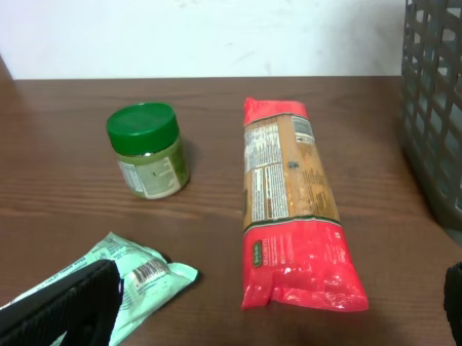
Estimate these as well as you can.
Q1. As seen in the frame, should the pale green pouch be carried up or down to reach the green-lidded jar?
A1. Up.

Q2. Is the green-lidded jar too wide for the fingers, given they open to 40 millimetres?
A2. Yes.

